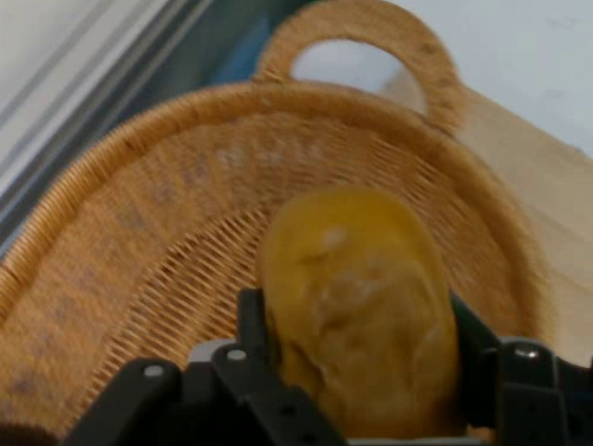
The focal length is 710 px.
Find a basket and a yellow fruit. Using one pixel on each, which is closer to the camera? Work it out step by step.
Basket: at (134, 276), depth ≈ 42.6 cm
Yellow fruit: at (356, 311), depth ≈ 14.8 cm
Comparison: 14.8 < 42.6
Closer: yellow fruit
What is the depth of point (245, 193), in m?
0.43
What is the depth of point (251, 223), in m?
0.43
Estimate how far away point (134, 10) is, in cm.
56.6
